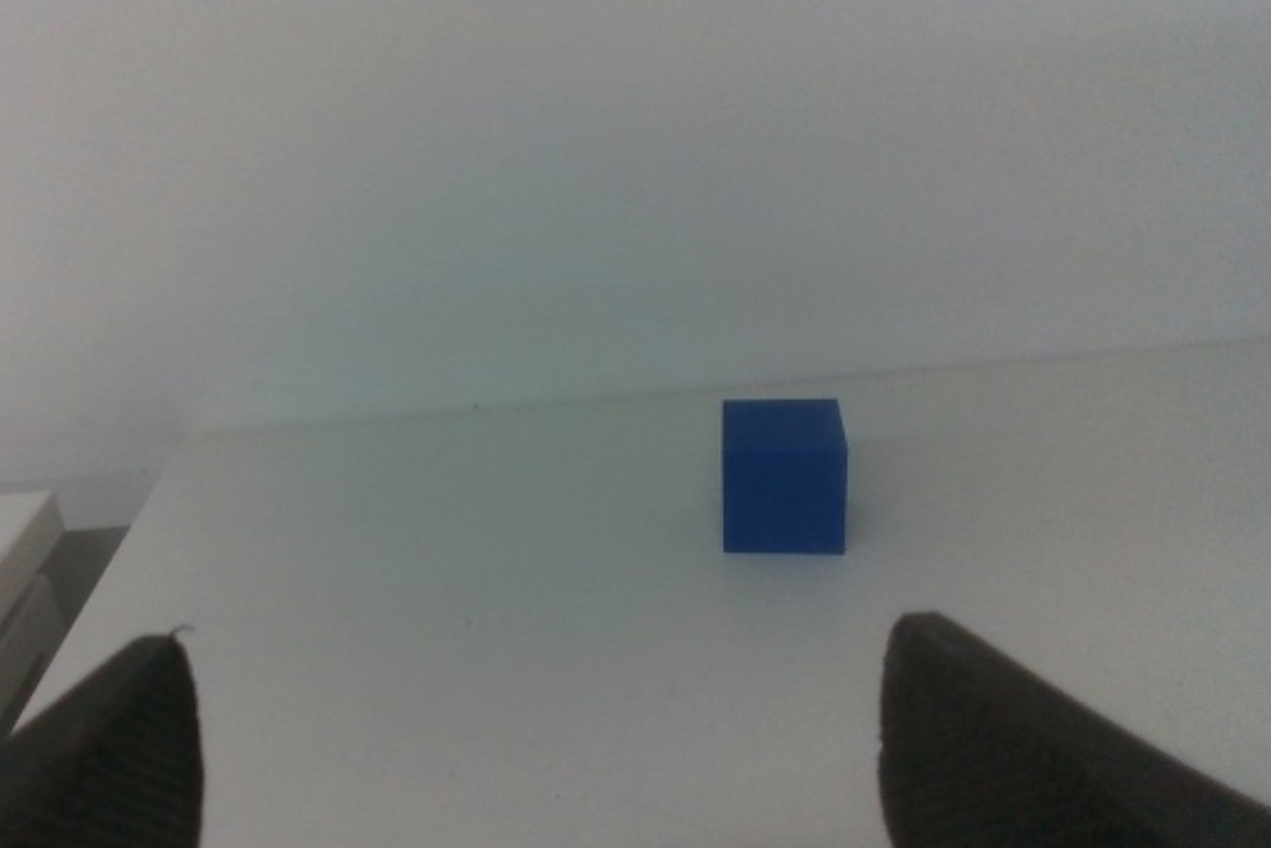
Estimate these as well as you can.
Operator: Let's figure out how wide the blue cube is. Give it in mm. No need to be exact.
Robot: 50 mm
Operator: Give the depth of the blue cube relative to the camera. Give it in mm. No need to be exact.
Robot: 470 mm
